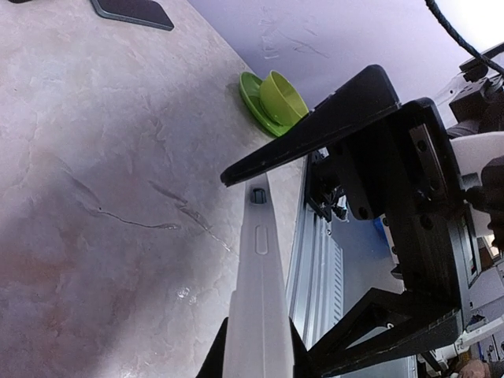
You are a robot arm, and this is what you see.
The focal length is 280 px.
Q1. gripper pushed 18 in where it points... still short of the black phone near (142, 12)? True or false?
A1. false

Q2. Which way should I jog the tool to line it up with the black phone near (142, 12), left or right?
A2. left

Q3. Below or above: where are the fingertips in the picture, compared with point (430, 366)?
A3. above

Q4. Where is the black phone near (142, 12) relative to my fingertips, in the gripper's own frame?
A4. left: 6.2 in, up: 6.9 in, forward: 13.3 in

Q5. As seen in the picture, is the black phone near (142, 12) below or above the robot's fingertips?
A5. above

